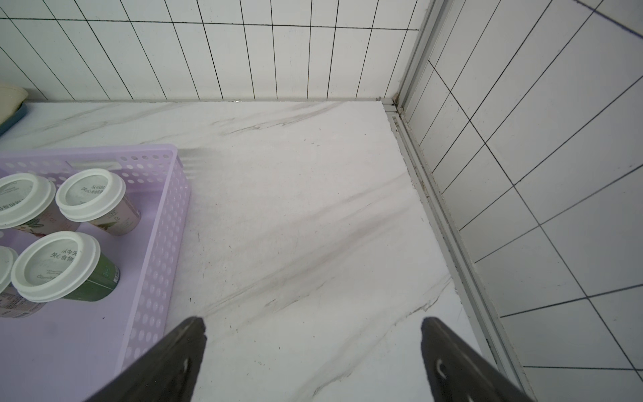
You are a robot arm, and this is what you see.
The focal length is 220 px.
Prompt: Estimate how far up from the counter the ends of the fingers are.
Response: 8.6 inches

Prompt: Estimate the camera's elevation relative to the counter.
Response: 12.8 inches

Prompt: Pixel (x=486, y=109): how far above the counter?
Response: 4.6 inches

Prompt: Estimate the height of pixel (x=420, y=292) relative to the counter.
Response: 0.0 inches

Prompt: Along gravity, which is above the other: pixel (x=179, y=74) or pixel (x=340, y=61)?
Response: Pixel (x=340, y=61)

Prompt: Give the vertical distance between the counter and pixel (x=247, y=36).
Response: 4.2 inches

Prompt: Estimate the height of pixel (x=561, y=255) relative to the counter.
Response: 3.4 inches

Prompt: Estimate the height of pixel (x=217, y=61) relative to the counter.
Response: 2.3 inches

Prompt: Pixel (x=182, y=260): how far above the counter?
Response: 0.0 inches

